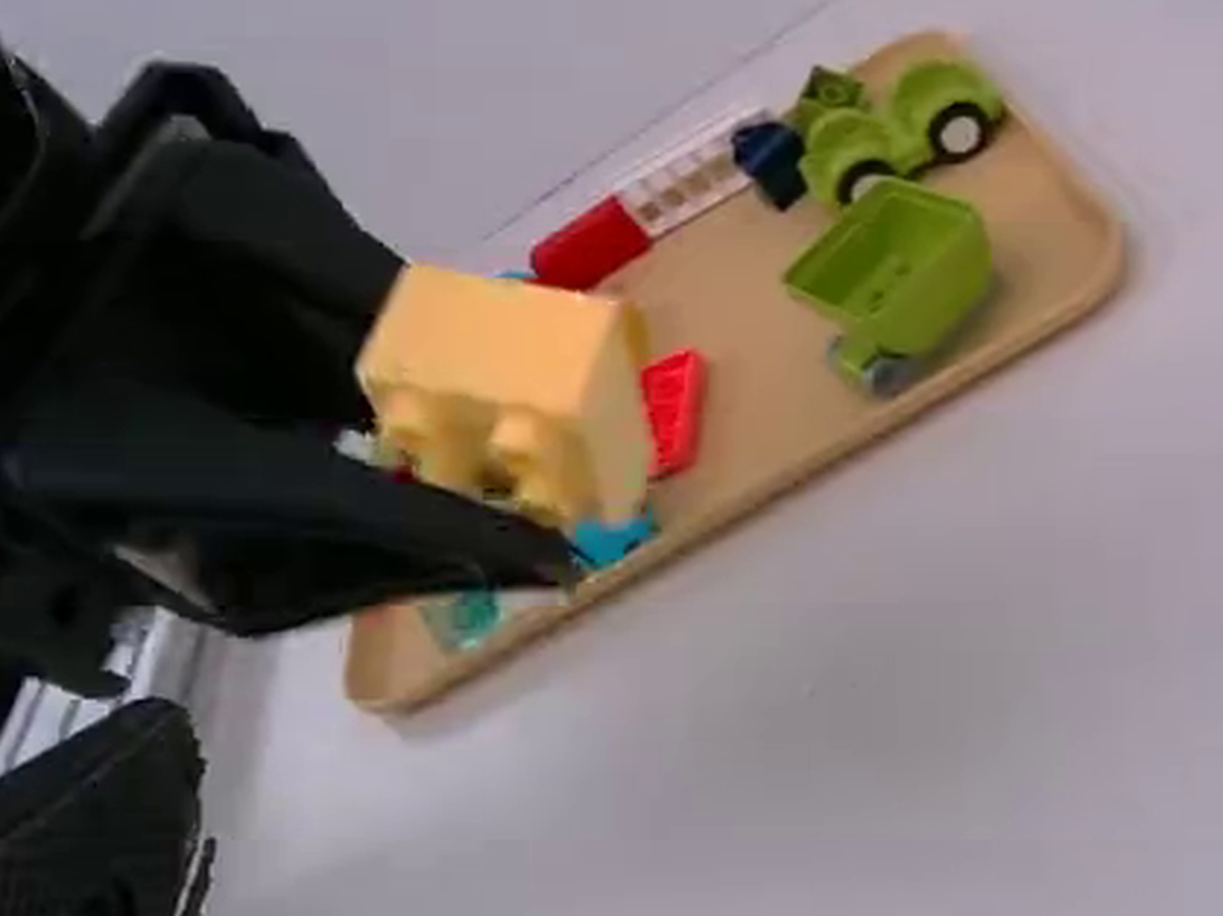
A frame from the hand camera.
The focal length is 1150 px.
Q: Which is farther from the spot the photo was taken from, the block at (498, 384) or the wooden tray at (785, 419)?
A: Probably the wooden tray.
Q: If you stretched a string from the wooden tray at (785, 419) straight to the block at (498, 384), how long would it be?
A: Straight line: 31.6 cm.
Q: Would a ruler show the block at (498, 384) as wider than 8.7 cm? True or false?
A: False.
